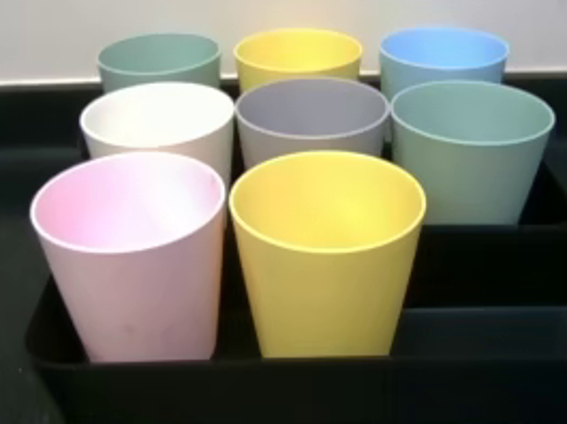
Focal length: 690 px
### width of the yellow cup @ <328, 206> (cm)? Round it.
7 cm

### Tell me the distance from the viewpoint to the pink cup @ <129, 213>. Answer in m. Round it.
0.33 m

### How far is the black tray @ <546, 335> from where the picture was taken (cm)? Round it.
35 cm

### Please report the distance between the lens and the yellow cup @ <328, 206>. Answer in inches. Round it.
13 in

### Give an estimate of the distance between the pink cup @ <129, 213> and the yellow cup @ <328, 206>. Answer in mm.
96 mm

